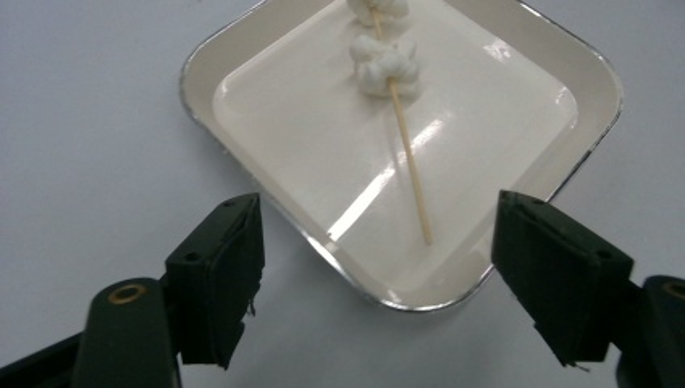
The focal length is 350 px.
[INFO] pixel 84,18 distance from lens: 0.181 m.
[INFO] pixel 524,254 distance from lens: 0.084 m.
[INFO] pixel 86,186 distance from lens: 0.147 m.
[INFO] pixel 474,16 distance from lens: 0.180 m.
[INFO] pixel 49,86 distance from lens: 0.165 m.
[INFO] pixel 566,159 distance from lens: 0.148 m.
